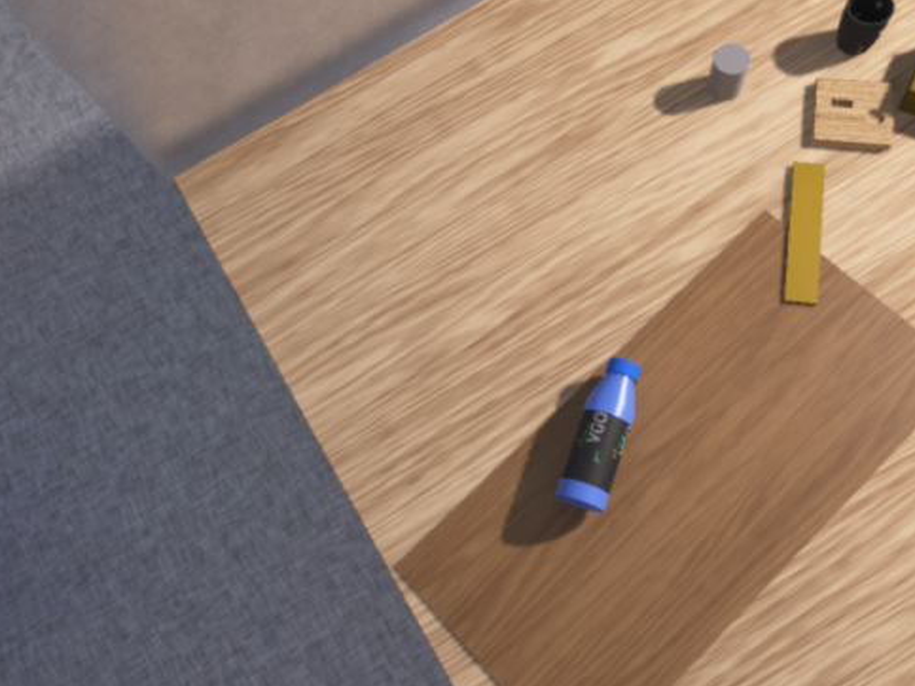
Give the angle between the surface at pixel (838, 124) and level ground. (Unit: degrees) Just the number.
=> 0
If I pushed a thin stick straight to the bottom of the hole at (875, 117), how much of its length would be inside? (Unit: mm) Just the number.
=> 4
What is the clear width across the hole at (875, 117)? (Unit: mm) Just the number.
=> 18
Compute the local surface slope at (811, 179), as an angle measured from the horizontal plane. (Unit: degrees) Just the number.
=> 0
